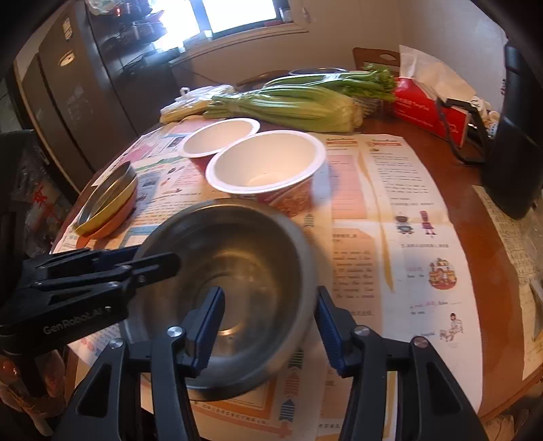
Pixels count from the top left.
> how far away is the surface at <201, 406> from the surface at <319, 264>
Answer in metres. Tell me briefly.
Around 0.145m.
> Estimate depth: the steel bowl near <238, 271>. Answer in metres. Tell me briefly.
About 0.164m from the camera.
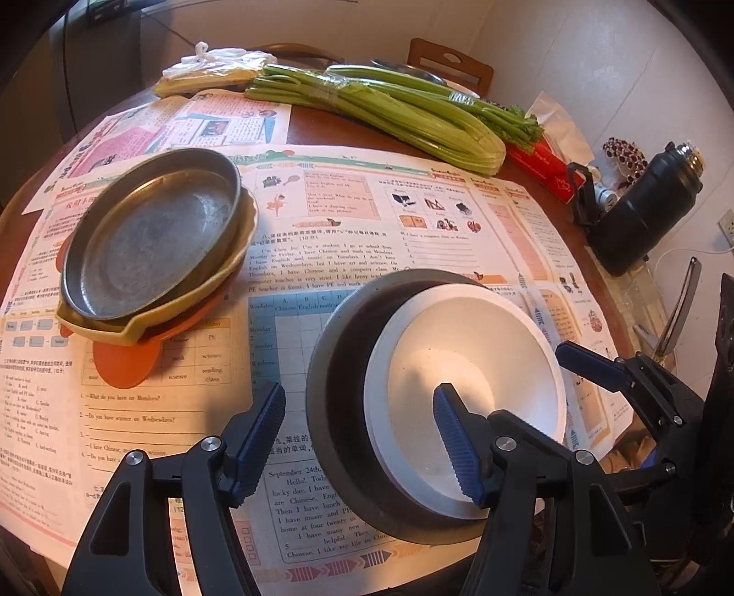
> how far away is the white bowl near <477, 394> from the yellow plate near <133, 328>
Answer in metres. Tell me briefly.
Around 0.182m.
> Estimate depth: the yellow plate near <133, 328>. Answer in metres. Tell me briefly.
About 0.095m from the camera.
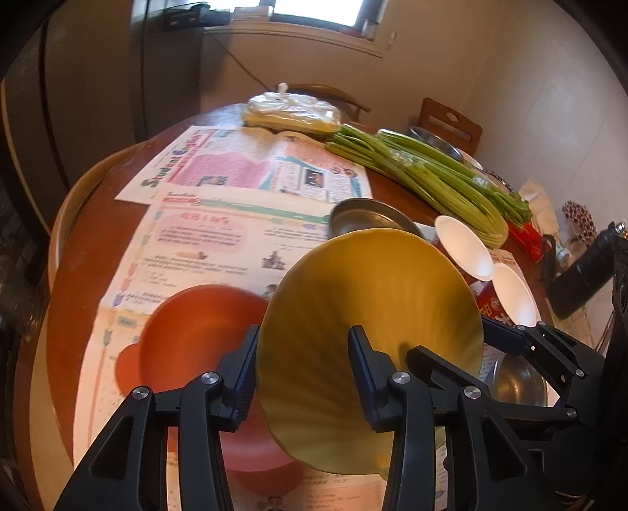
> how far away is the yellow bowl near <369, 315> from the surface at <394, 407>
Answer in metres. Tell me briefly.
Around 0.075m.
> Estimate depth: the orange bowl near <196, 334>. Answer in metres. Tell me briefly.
About 0.178m from the camera.
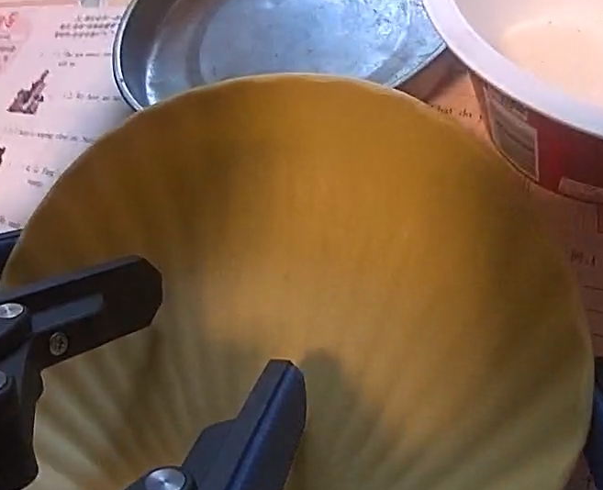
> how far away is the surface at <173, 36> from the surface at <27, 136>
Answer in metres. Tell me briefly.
Around 0.076m.
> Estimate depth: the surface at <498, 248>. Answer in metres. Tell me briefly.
About 0.118m from the camera.
